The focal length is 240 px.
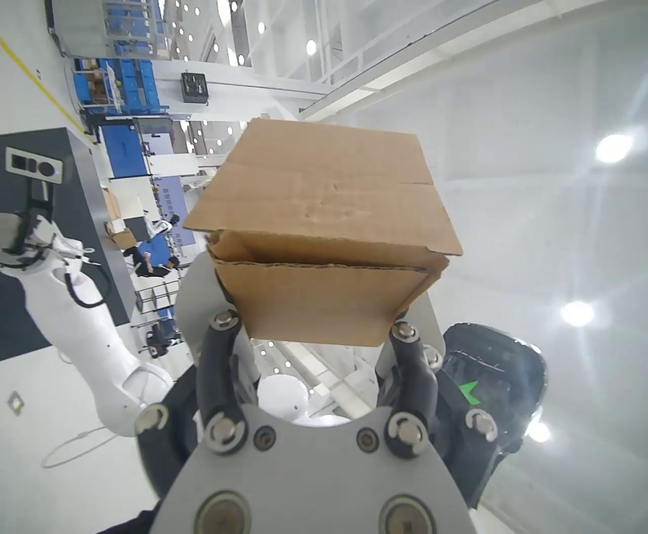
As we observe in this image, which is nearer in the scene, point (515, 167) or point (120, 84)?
point (515, 167)

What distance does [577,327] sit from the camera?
4052 millimetres

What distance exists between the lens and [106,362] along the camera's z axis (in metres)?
0.408

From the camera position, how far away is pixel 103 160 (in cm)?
570.5

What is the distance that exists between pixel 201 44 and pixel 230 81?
180.3cm

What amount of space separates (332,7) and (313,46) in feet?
3.725

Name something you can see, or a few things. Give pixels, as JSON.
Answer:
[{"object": "carton", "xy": [325, 203]}]

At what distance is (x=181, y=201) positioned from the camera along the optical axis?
7165 mm

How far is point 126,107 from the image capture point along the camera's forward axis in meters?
5.366

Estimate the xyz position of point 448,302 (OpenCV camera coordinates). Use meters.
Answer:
(3.788, 0.938, 6.830)

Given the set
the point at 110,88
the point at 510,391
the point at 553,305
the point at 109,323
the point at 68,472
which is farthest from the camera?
the point at 110,88

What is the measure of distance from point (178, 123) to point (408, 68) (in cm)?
678.7

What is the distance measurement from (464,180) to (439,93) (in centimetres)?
207.5

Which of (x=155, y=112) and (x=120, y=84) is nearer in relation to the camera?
(x=120, y=84)

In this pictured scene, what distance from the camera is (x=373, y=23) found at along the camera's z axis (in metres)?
5.840

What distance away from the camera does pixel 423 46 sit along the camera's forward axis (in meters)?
4.227

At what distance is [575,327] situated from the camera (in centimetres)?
407.5

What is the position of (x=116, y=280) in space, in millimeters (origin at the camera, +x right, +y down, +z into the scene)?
(-779, 43, 910)
